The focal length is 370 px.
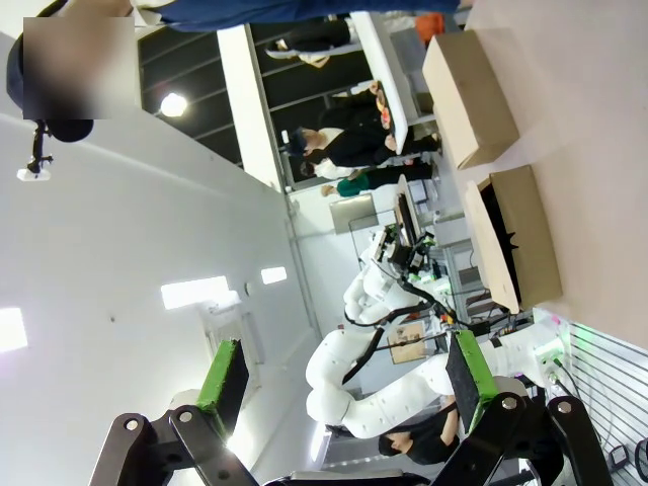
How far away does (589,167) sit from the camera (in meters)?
0.390

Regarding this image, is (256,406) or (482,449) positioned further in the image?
(256,406)

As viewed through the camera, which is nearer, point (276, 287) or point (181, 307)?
point (181, 307)

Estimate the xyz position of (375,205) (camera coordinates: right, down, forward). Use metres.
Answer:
(0.776, -0.705, 5.542)

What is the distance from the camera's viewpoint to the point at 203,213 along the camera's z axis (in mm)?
3205

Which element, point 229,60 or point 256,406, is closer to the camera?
point 256,406

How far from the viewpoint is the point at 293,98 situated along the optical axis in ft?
18.870

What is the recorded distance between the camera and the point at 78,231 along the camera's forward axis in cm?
173.1

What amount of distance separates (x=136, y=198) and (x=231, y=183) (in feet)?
5.658

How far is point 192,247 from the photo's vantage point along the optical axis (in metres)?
2.901

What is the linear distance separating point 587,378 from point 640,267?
1.818ft

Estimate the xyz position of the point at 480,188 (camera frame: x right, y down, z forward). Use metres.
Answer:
(0.299, -0.120, 0.655)

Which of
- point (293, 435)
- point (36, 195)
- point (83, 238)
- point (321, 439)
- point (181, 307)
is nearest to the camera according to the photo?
point (36, 195)

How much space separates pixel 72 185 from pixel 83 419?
1270 millimetres

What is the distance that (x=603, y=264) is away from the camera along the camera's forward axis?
0.408m

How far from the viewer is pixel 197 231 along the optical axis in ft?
10.018

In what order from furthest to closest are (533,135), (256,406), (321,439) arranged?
1. (321,439)
2. (256,406)
3. (533,135)

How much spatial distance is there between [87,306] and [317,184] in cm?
433.8

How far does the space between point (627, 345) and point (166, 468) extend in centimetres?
78.8

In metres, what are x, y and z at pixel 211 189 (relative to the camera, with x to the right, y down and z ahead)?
(-1.103, -0.601, 3.453)

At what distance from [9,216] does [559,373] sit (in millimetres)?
2214

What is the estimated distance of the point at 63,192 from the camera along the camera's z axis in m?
1.657

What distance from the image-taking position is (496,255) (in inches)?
25.22
